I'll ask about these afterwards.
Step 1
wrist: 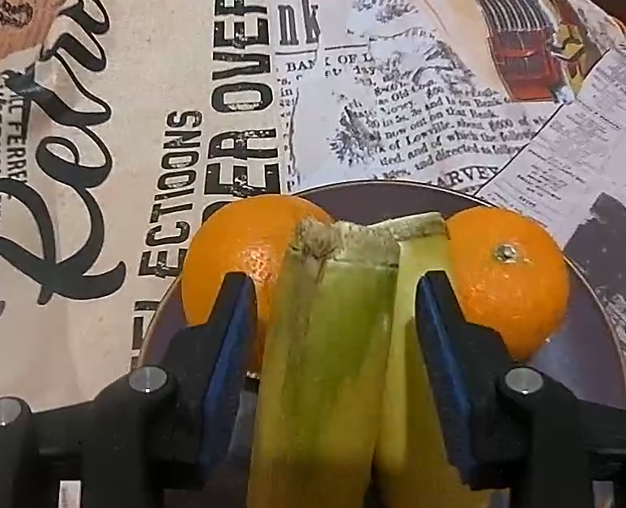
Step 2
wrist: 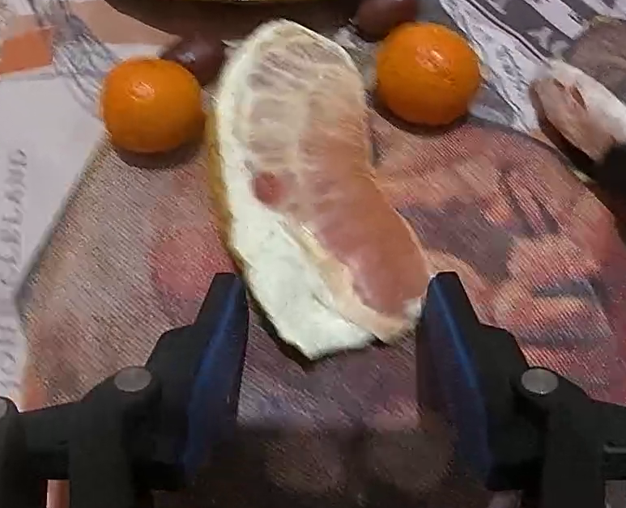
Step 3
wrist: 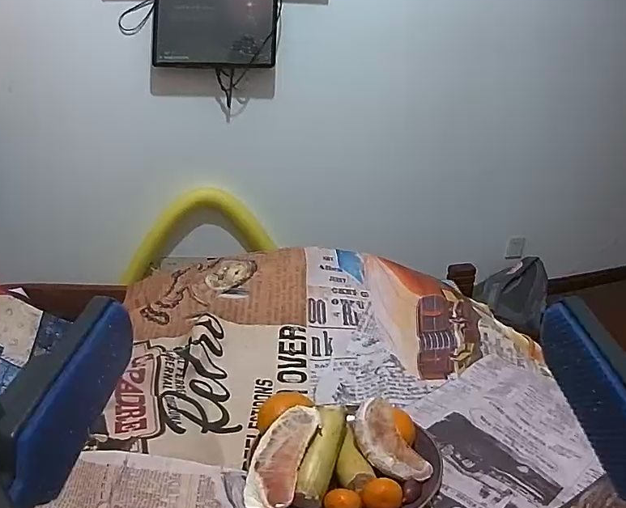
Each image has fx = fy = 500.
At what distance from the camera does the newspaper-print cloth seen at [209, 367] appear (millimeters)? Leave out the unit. 687
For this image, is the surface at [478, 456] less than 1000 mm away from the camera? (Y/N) Y
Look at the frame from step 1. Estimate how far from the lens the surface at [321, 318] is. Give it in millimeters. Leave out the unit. 117
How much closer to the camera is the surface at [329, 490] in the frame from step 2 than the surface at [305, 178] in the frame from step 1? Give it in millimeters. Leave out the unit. 153
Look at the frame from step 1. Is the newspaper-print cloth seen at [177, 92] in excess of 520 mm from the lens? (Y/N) N
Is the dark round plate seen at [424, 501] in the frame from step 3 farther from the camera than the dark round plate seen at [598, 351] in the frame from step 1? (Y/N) Y
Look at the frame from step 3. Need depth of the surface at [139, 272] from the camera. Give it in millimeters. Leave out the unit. 1664
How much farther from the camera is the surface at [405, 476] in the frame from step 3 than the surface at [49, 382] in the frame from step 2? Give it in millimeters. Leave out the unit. 332
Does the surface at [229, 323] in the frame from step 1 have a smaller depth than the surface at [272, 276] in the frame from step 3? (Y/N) Y
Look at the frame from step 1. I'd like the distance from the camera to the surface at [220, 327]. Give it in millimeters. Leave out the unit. 101
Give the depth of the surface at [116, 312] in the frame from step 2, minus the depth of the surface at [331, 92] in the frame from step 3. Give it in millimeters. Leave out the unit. -1491
